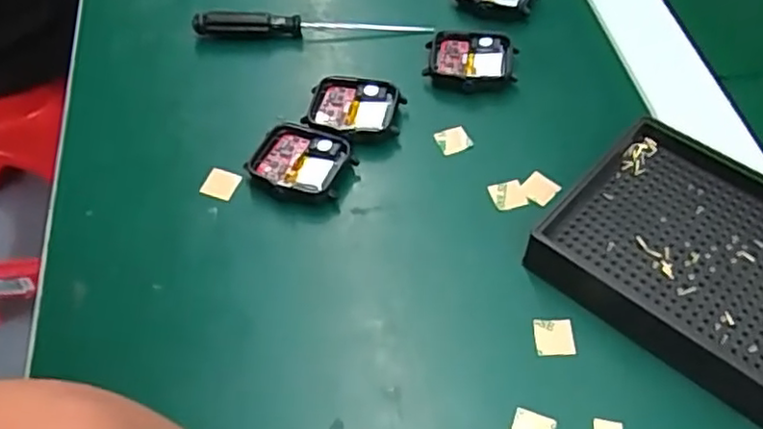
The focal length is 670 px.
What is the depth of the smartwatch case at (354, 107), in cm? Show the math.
Endpoints: (312, 90), (407, 102)
True size ≈ 4.9 cm
Size in pixels = sqrt((407 - 312)^2 + (102 - 90)^2) = 96 px
Distance = focal length * true size / size in pixels = 670 * 4.9 / 96 = 34.2 cm
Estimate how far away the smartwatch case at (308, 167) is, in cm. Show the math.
Endpoints: (262, 140), (355, 166)
True size ≈ 4.6 cm
Size in pixels = sqrt((355 - 262)^2 + (166 - 140)^2) = 97 px
Distance = focal length * true size / size in pixels = 670 * 4.6 / 97 = 31.8 cm
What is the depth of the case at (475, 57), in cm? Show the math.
Endpoints: (422, 73), (515, 77)
True size ≈ 5.0 cm
Size in pixels = sqrt((515 - 422)^2 + (77 - 73)^2) = 93 px
Distance = focal length * true size / size in pixels = 670 * 5.0 / 93 = 36.0 cm
